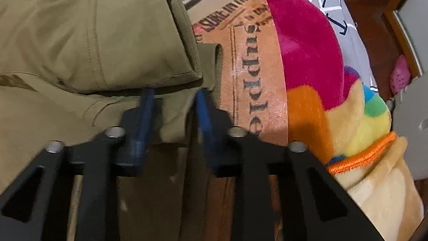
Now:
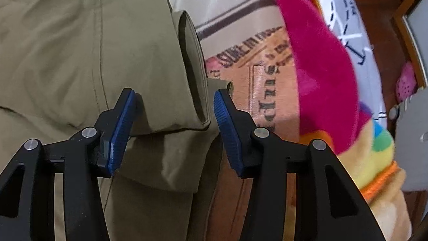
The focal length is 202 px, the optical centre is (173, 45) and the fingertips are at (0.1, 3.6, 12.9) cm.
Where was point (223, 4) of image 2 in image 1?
out of view
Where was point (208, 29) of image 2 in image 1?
[191, 1]
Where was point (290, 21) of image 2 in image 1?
out of view
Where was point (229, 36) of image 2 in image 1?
[210, 4]
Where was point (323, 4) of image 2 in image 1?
out of view
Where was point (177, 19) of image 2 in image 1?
out of view
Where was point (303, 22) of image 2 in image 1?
out of view
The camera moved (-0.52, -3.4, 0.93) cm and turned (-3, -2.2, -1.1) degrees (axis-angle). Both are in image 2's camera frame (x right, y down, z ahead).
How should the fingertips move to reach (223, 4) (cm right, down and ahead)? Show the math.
Same point in image 1: out of view, so can't triangulate
Estimated depth ≈ 15.5 cm
Right of the camera ≈ 4.0 cm
Down from the camera ≈ -3.3 cm
Offset = (right, down, depth) − fingertips = (4.0, -3.3, 15.5) − (0.1, 3.6, 12.9) = (3.9, -6.9, 2.6) cm
If I closed now, would that point be between the fingertips? no
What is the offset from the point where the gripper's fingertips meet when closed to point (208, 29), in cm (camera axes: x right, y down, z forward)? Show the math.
Same point in image 1: (191, 1)
Lens distortion: small
Without the rotation = (191, 1) rotated by (3, 2.2, 1.1) degrees = (200, -10)
Disparity in y = -10 − 29 = -39 px
Pixels from centre = -10 − 45 = -55 px
Depth = (focal length × move down − pixels from centre × move ahead) / disparity = (202 × (-3.4) − (-55) × 0.93) / (-39) = (-686.8 − (-51.15)) / (-39) = -635.65 / (-39) = 16.3 cm
Right of the camera = (x − centre x) × depth / focal length = (208 − 173) × 16.3 / 202 = 2.8 cm
Down from the camera = (y − centre y) × depth / focal length = (29 − 45) × 16.3 / 202 = -1.3 cm
Offset = (right, down, depth) − fingertips = (2.8, -1.3, 16.3) − (0.1, 3.6, 12.9) = (2.7, -4.9, 3.4) cm
If I closed now, would that point be between the fingertips? no
